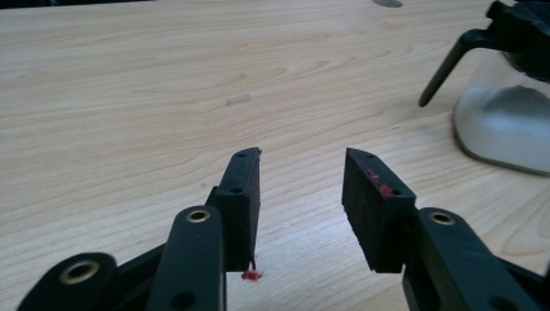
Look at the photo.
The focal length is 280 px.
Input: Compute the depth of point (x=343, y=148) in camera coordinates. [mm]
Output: Approx. 203mm
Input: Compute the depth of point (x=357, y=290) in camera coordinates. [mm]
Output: Approx. 133mm
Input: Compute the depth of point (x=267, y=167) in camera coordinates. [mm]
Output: Approx. 186mm
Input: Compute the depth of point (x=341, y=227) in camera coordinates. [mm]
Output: Approx. 157mm
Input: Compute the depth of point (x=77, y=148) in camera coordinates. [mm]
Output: Approx. 188mm
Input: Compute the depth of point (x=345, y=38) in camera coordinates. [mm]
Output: Approx. 343mm
